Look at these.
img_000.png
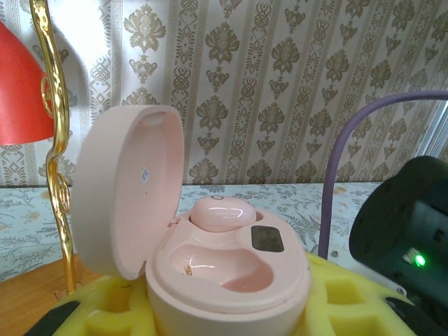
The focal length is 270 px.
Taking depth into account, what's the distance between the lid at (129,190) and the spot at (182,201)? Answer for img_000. About 0.472 meters
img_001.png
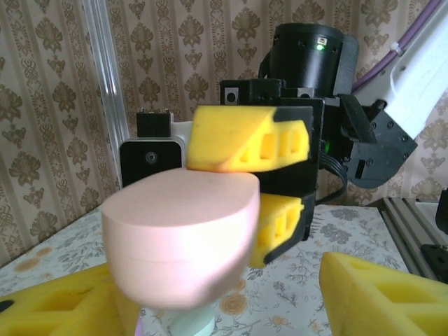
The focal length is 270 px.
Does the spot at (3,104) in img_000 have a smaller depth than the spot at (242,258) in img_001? No
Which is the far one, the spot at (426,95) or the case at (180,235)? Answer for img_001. The spot at (426,95)
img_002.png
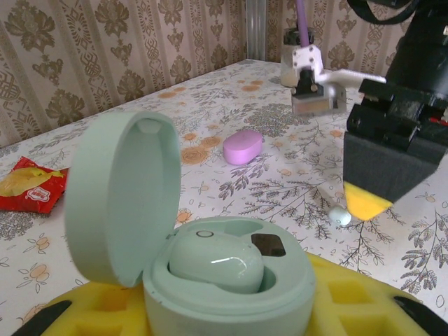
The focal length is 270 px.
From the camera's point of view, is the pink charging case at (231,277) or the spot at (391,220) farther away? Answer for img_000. The spot at (391,220)
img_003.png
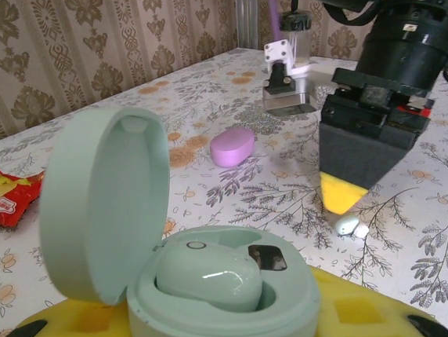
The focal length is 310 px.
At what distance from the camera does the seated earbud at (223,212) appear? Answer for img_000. About 0.081 meters
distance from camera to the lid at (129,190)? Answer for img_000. About 0.069 meters
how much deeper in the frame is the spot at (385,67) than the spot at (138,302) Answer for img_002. About 0.579 meters
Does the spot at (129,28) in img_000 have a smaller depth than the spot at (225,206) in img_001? No
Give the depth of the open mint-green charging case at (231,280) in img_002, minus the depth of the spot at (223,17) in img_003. -0.717 meters
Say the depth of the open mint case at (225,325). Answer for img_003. About 0.047 meters
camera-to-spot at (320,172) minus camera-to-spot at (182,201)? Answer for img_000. About 0.210 meters
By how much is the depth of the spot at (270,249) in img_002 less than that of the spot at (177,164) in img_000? 0.029 meters
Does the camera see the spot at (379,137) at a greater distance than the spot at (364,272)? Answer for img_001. Yes
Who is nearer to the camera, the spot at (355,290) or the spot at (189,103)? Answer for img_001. The spot at (355,290)
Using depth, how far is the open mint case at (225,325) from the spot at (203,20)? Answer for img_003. About 0.774 meters
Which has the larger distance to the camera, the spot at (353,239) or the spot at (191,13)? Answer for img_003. The spot at (191,13)
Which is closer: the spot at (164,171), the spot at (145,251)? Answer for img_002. The spot at (145,251)
